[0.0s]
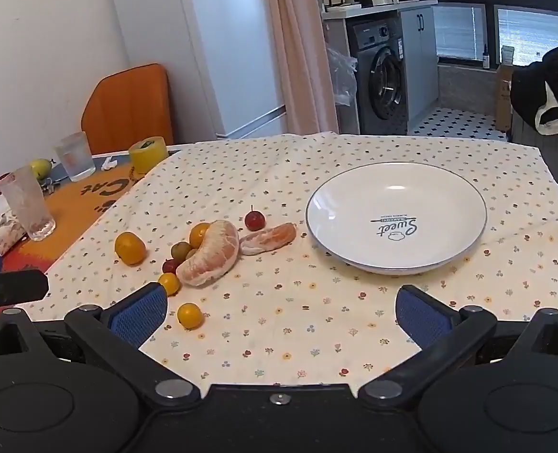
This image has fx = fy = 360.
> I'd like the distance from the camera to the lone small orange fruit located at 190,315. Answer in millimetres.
336 mm
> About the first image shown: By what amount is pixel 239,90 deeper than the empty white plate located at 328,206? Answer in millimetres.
763 mm
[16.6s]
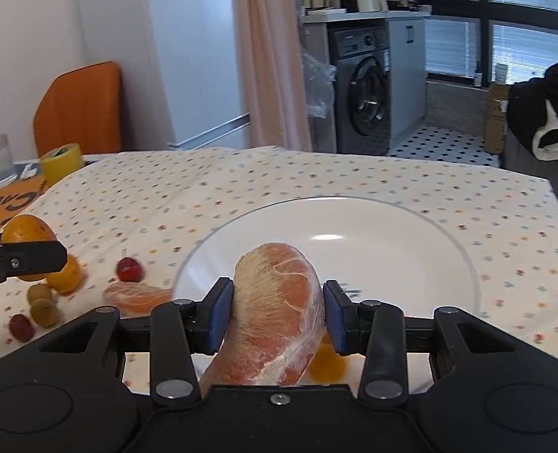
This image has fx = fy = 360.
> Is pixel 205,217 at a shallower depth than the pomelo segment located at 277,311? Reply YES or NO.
NO
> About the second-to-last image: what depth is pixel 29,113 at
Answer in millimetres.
1099 mm
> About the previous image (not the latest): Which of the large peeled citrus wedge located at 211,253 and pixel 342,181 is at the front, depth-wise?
the large peeled citrus wedge located at 211,253
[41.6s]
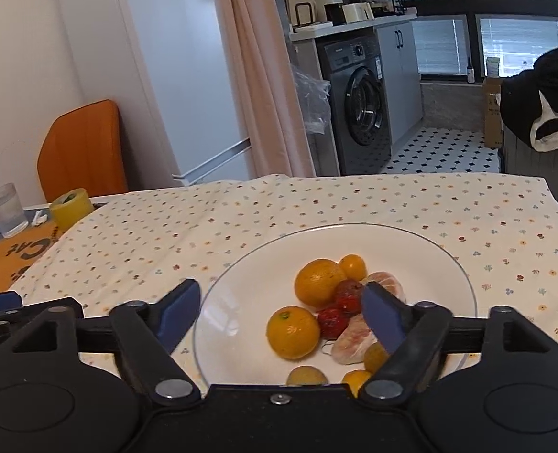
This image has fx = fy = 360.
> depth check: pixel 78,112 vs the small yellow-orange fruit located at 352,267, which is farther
pixel 78,112
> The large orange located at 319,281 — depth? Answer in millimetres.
274 mm
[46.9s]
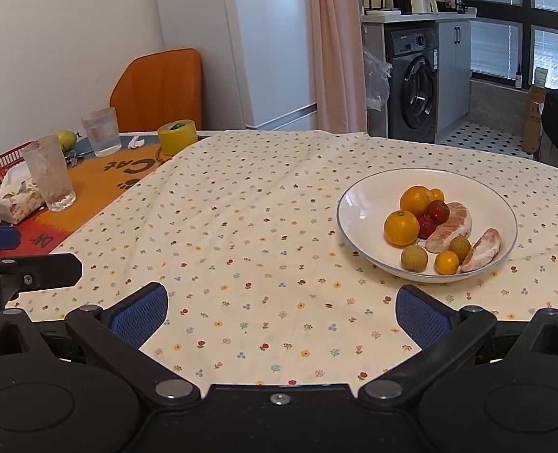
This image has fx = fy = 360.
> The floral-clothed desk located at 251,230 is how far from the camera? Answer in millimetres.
449 mm
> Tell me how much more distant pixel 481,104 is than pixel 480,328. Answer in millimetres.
2325 mm
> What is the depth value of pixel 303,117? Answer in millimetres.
1345 mm
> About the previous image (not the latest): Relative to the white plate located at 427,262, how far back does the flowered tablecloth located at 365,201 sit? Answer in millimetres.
164 mm
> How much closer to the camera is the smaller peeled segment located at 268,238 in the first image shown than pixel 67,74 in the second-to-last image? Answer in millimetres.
747 mm
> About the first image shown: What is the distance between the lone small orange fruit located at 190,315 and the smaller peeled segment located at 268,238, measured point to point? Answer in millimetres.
130 mm
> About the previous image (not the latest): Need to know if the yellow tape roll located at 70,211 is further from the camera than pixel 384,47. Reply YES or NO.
NO
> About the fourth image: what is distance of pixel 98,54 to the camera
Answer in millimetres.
1193 mm
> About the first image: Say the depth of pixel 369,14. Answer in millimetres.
1623 mm
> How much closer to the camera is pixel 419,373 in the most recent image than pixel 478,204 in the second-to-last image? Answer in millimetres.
312 mm
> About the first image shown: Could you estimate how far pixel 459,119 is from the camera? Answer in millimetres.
2347 mm
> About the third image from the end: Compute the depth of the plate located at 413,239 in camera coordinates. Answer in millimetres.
270 mm
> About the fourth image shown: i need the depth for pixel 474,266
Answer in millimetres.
301 mm
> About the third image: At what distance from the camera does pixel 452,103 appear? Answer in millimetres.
2335 mm
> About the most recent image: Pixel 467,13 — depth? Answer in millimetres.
2074 mm
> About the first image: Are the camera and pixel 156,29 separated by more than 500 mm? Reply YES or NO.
YES
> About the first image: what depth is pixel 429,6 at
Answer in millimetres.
2105 mm
